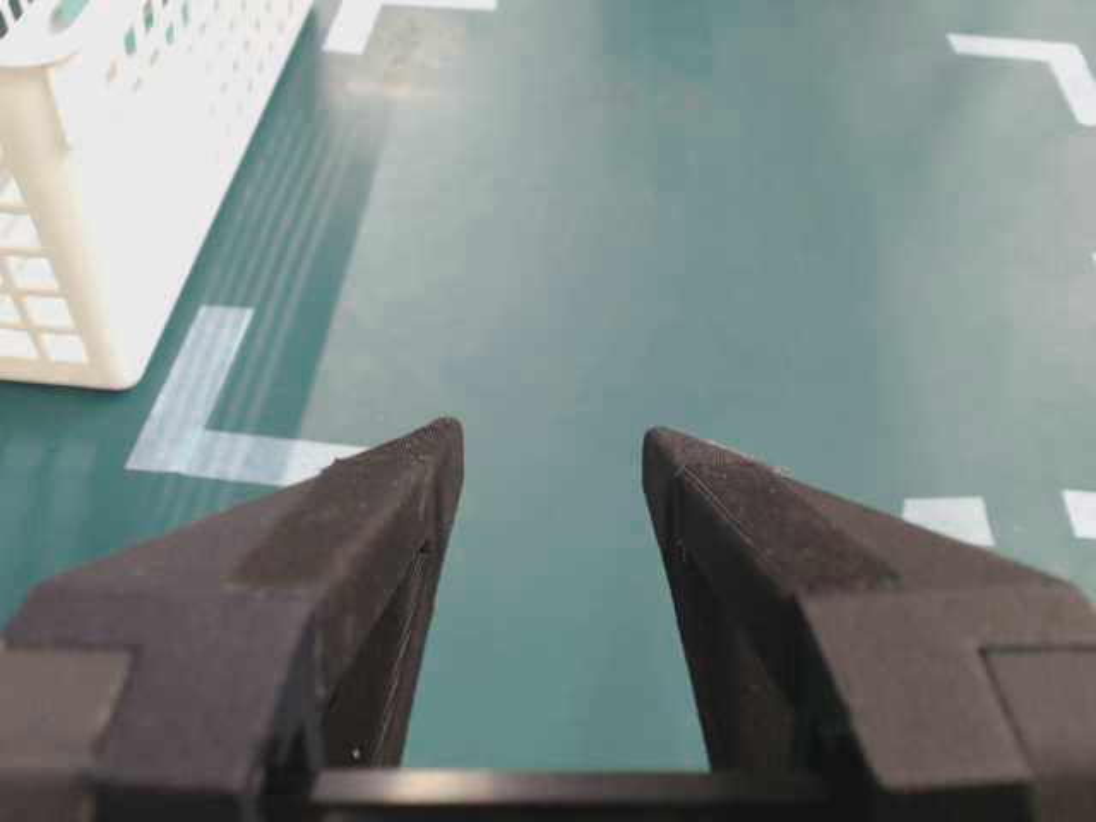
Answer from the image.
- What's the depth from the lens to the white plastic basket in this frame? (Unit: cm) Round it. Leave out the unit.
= 30
